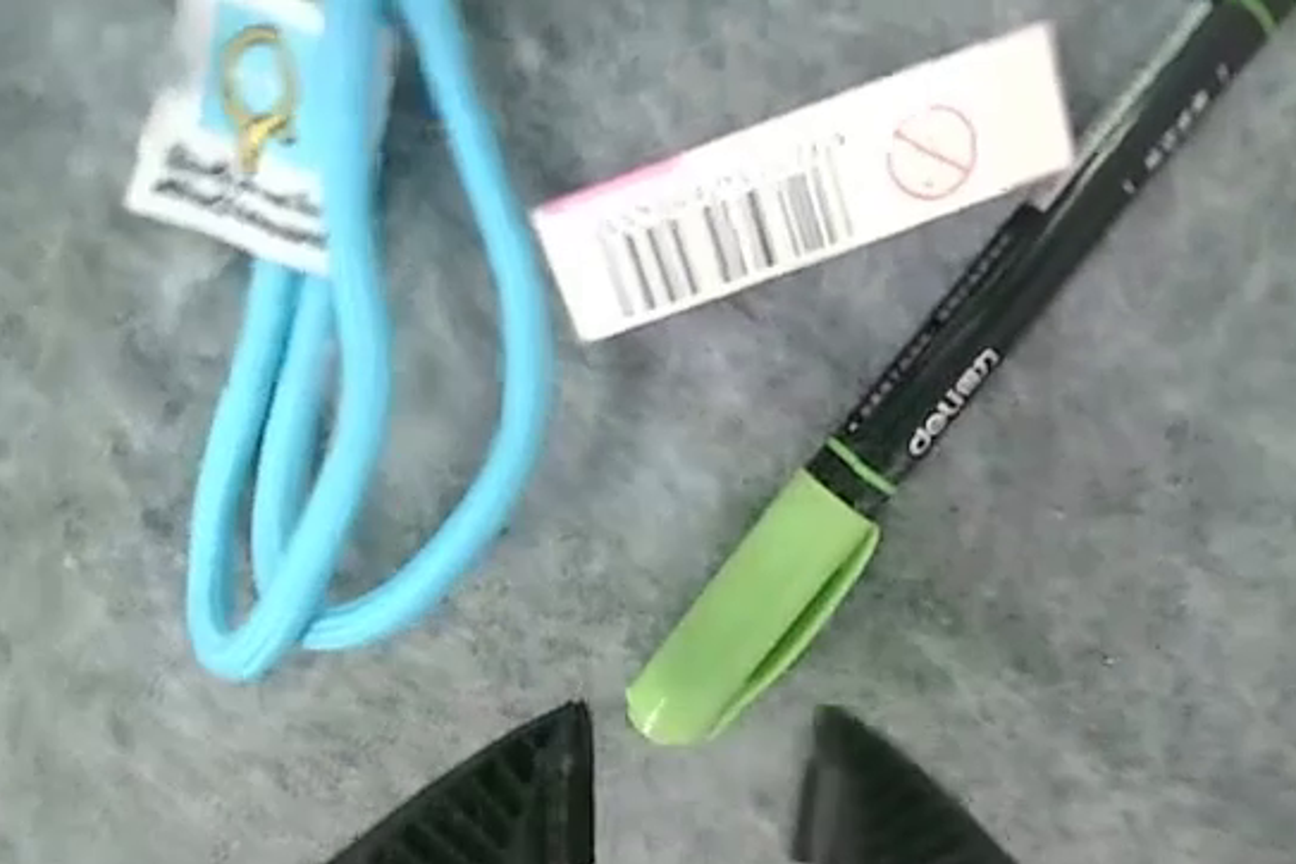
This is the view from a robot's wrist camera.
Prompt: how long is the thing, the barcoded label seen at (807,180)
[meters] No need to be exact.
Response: about 0.06 meters

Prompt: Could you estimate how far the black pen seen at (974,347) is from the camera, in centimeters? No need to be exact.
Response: about 14 centimeters

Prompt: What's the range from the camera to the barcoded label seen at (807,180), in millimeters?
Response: about 122 millimeters

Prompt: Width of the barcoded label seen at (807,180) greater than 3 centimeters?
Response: no

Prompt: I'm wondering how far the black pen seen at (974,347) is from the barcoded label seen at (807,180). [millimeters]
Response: about 31 millimeters

